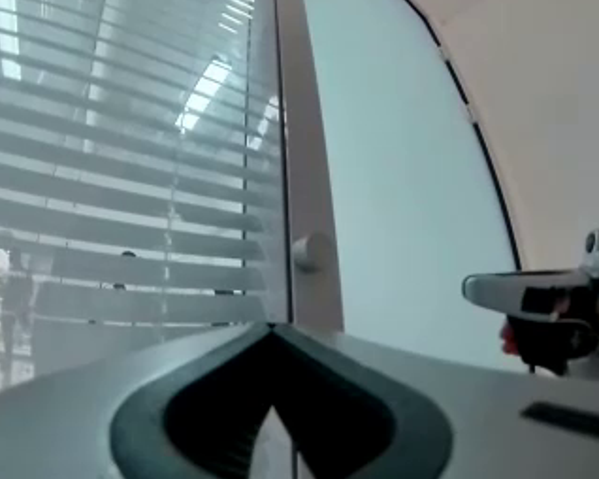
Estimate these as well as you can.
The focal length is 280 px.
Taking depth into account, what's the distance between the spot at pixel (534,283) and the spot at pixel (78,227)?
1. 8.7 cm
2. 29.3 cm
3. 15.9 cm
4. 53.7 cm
2. 29.3 cm
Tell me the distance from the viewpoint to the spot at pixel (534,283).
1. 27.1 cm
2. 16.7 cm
2. 16.7 cm
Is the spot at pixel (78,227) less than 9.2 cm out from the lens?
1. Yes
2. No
2. No
